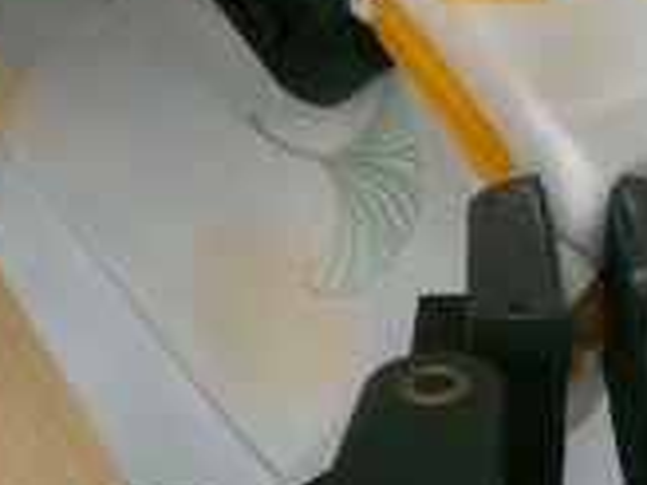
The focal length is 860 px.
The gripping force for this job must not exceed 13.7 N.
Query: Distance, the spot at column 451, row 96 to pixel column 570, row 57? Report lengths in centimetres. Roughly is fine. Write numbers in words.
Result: two centimetres
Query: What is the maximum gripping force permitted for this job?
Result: 13.7 N
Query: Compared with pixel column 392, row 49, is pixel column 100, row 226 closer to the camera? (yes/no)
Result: no
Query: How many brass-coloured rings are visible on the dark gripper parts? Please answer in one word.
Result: One
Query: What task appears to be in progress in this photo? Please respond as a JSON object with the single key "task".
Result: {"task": "handling a white mesh item with yellow-orange trim using a gripper"}
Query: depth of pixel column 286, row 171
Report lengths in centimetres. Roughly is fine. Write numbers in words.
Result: twenty-two centimetres
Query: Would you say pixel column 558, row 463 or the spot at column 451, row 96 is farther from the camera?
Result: the spot at column 451, row 96
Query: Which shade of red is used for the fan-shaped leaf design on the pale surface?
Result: The fan-shaped leaf design is green, not red.
